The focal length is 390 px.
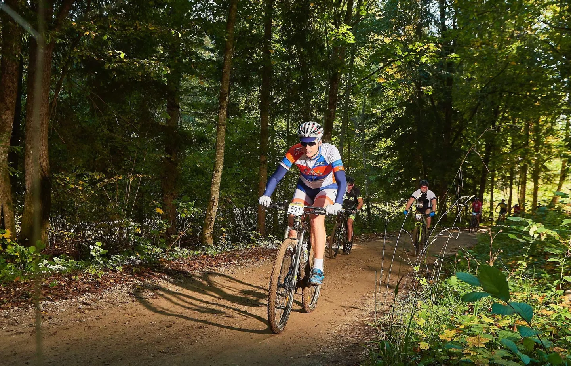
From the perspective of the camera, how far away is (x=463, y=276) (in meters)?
1.68

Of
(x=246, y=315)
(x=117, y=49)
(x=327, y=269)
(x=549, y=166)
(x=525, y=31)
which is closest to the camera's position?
(x=246, y=315)

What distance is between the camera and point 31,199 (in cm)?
890

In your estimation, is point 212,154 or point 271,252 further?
point 212,154

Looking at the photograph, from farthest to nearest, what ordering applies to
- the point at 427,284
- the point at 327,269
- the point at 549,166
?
the point at 549,166 > the point at 327,269 > the point at 427,284

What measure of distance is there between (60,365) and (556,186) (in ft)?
110

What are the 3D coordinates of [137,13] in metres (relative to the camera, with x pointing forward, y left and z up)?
(10.25, 3.91, 4.48)

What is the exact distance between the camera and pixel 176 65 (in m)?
11.7

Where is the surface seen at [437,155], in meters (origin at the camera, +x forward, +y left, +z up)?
(22.94, -9.01, 1.65)

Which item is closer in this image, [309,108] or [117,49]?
[117,49]

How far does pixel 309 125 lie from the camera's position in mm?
5430

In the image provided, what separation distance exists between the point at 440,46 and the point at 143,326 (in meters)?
17.6

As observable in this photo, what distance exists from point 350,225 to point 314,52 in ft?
24.6

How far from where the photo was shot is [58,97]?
1079 centimetres

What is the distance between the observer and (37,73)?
28.0 ft

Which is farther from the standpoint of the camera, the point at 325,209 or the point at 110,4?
the point at 110,4

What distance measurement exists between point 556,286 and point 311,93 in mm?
13289

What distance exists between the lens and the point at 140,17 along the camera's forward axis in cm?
996

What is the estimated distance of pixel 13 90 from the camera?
8.41 meters

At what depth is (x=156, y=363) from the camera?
3967 millimetres

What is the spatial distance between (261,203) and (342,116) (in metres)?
21.2

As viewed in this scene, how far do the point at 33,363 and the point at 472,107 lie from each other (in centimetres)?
2379

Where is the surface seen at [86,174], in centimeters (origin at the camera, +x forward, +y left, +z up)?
(1045, 536, 23)
